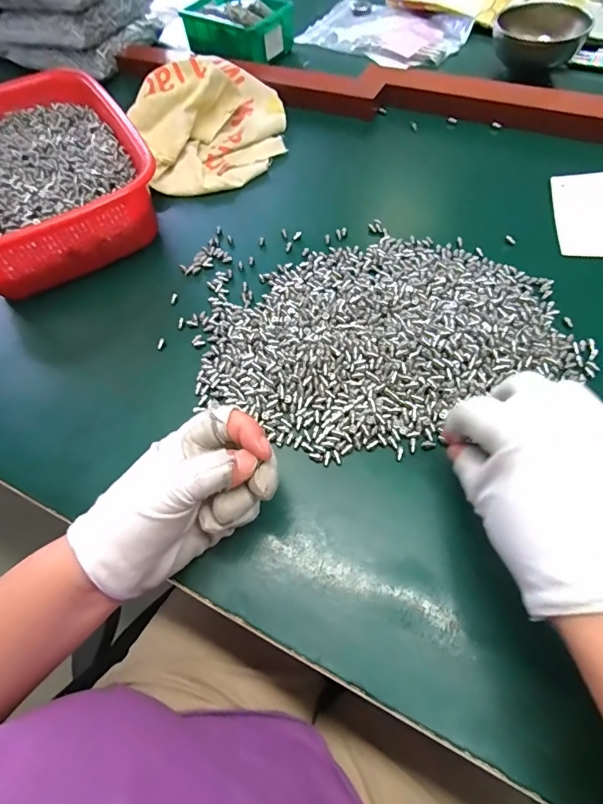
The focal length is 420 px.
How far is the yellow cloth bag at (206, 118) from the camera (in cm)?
48.9
